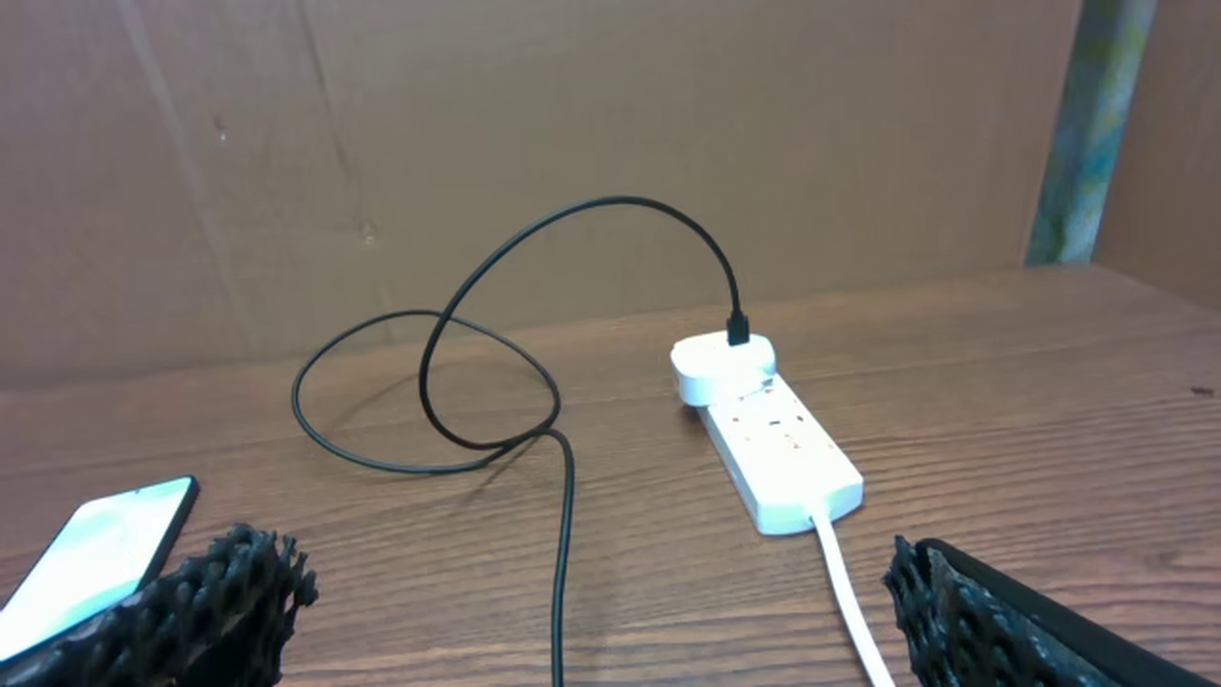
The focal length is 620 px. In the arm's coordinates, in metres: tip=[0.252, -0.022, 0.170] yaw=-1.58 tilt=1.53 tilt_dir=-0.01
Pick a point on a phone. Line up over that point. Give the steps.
Phone: at (107, 552)
Where the gripper would land: below the image
Gap right in the image ≈ -0.325 m
Gap up in the image ≈ 0.206 m
Image right, in the arm's axes = (cos(yaw), sin(yaw)) = (cos(-1.58), sin(-1.58)) = (-0.009, -1.000)
Image up, in the arm's axes = (-sin(yaw), cos(yaw)) = (1.000, -0.009)
Move = gap right * image right + gap up * image up = -0.325 * (-0.009, -1.000) + 0.206 * (1.000, -0.009) = (0.209, 0.323) m
Target = tip + move = (0.252, -0.022) + (0.209, 0.323) = (0.461, 0.301) m
Length of the move = sqrt(0.209^2 + 0.323^2) = 0.385 m
Lined up before the move (within 0.02 m)? 0.385 >= 0.02, so no
